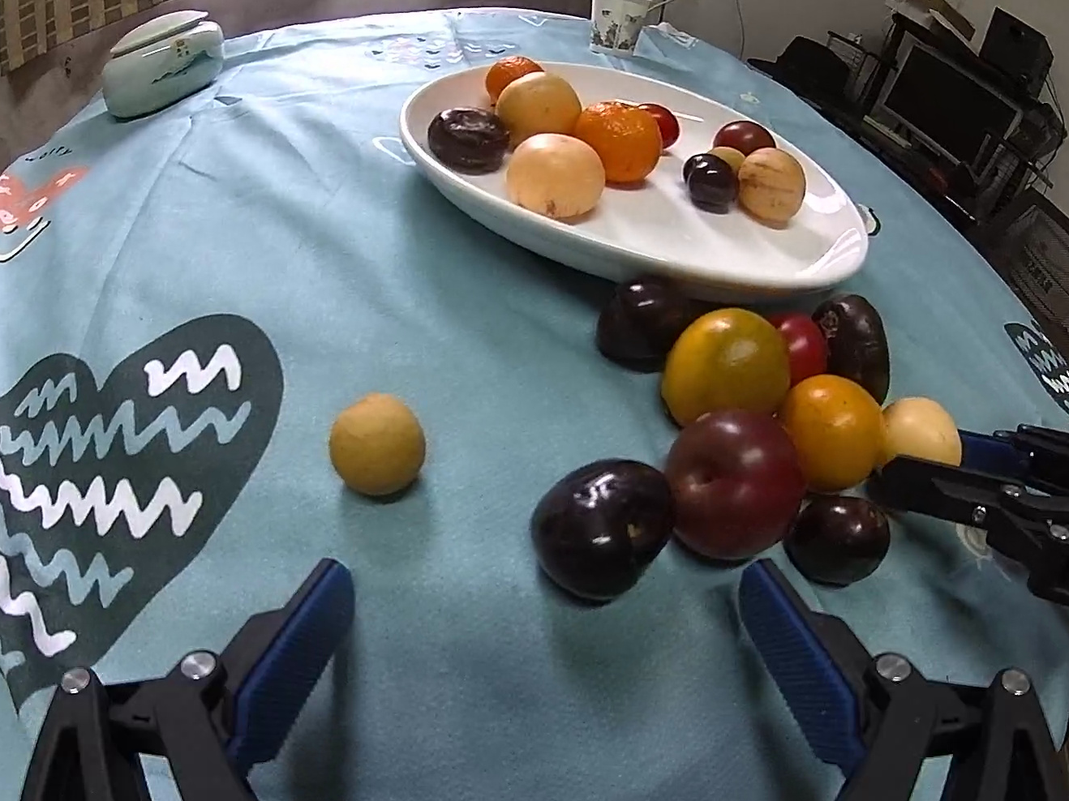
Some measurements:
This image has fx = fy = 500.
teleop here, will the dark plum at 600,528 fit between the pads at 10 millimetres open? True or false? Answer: False
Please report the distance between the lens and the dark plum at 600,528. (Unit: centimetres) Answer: 10.8 centimetres from the camera.
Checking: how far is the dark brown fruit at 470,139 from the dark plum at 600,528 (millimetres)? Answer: About 190 millimetres.
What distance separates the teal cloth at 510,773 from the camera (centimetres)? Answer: 9.1 centimetres, roughly.
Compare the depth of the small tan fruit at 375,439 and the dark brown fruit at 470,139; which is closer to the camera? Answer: The small tan fruit is closer to the camera.
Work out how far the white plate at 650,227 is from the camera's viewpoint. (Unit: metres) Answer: Maybe 0.217 metres.
